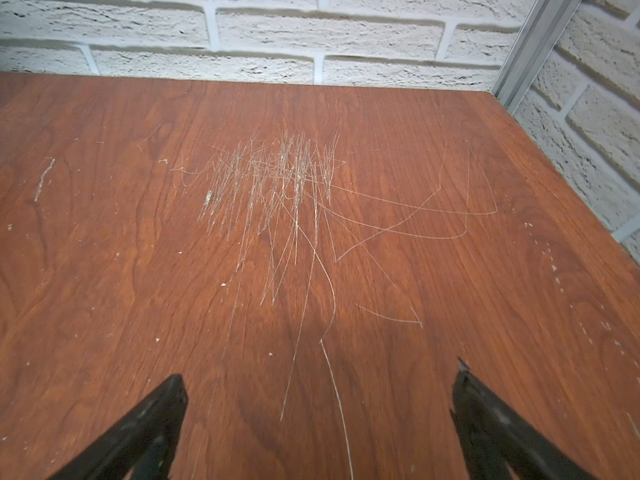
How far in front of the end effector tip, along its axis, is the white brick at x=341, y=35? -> approx. 0.397 metres
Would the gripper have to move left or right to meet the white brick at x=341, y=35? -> right
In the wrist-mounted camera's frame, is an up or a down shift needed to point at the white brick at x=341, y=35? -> up
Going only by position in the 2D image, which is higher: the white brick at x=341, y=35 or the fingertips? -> the white brick at x=341, y=35
